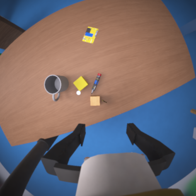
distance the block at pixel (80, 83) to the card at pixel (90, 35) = 24.2 centimetres
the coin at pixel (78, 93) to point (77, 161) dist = 163.1 centimetres
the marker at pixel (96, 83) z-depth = 42.1 centimetres
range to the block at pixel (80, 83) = 39.4 centimetres
